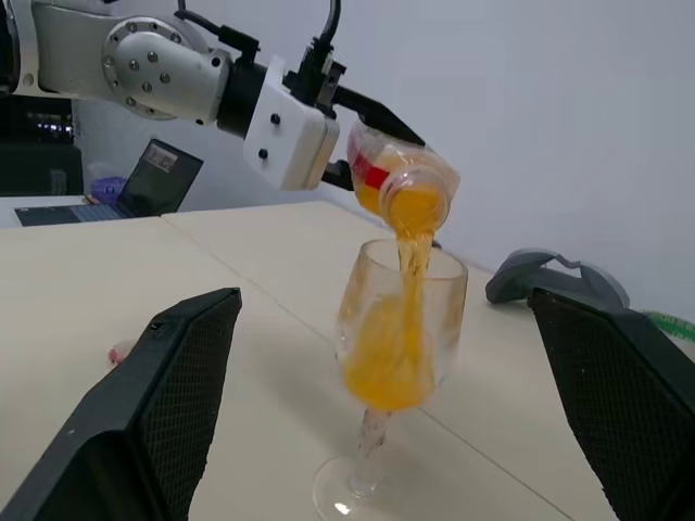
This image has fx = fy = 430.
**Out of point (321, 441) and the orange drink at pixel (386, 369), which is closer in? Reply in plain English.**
The orange drink at pixel (386, 369), by the look of it.

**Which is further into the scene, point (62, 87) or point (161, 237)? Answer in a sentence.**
Point (161, 237), it's more distant.

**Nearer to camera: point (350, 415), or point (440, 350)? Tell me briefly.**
Point (440, 350), I think.

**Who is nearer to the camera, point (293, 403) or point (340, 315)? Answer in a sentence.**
The closer one is point (340, 315).

